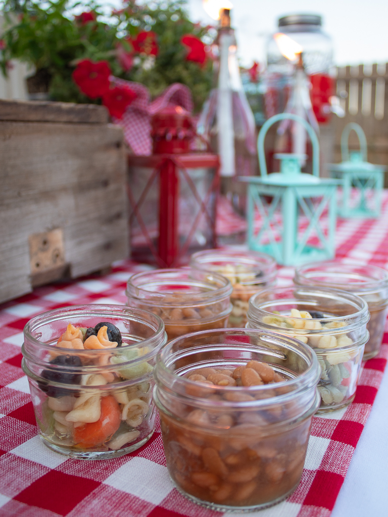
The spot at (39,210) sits 30.1 in from the camera.
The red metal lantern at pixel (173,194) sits 33.7 in from the camera.
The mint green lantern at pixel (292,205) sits 35.8 in from the camera.
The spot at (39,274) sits 30.5 in from the camera.
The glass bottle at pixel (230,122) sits 38.1 in from the camera.
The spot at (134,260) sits 37.4 in from the camera.
